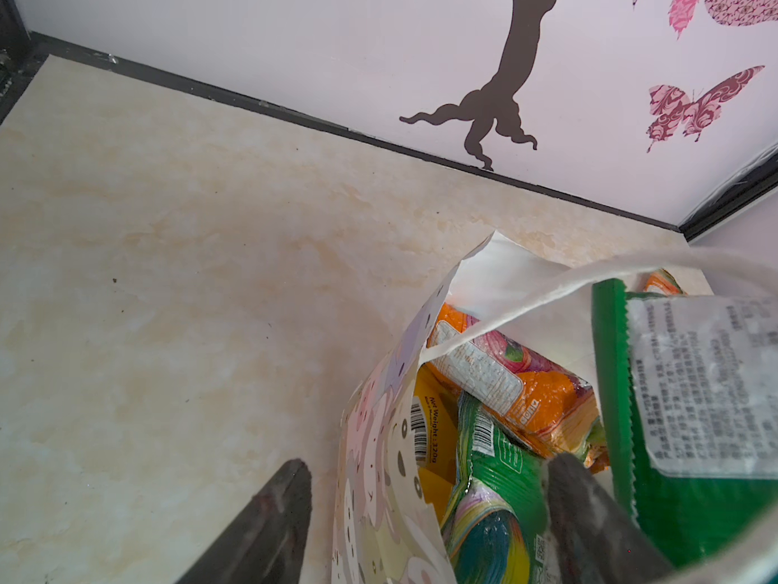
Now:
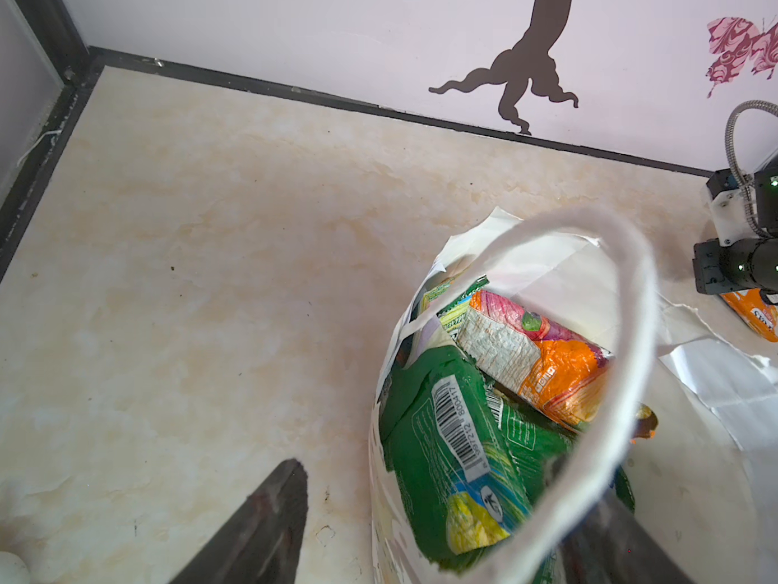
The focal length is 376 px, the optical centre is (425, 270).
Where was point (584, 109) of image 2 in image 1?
[542, 152]
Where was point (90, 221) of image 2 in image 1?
[17, 222]
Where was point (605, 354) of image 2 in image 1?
[582, 384]
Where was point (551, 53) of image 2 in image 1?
[515, 97]
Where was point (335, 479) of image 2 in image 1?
hidden
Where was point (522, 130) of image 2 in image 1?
[485, 165]
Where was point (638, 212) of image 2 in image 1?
[587, 251]
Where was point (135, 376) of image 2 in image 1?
[60, 401]
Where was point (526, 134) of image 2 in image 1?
[489, 169]
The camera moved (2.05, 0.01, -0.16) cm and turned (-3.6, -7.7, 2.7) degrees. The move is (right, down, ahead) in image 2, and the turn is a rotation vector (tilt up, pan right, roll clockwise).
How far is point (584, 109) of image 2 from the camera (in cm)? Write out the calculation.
Same point in image 1: (542, 152)
Lens distortion: small, but non-square pixels can throw off triangulation
Estimated depth ≈ 64.0 cm
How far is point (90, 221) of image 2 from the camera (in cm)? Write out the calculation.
Same point in image 1: (17, 222)
Lens distortion: small
With the camera's turn undone = (17, 222) rotated by (3.6, 7.7, -2.7) degrees = (109, 221)
Shift in x = 109 - 90 = 19 px
Pixels from centre = 109 - 425 = -316 px
Depth = (focal length × move right - pixels from centre × move ahead) / shift = (376 × 2.05 - (-316) × (-0.16)) / 19 = (770.8 - 50.56) / 19 = 720.24 / 19 = 37.9 cm
